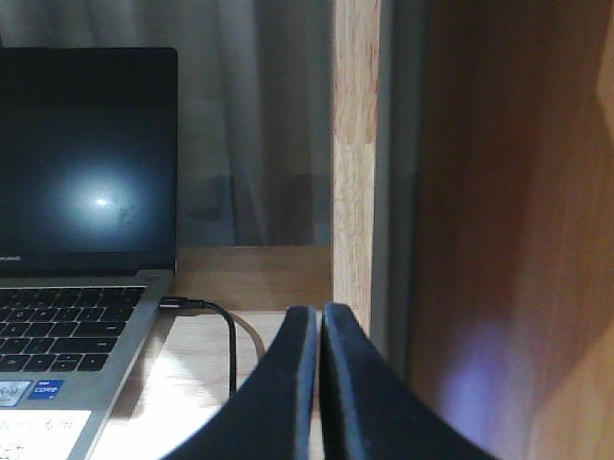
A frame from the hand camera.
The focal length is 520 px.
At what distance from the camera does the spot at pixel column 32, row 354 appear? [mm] 394
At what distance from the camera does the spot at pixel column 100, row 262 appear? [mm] 512
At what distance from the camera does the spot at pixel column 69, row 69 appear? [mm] 511
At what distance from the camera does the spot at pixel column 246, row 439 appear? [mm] 66
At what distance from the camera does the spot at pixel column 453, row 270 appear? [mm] 612
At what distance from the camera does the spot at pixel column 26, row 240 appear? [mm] 508
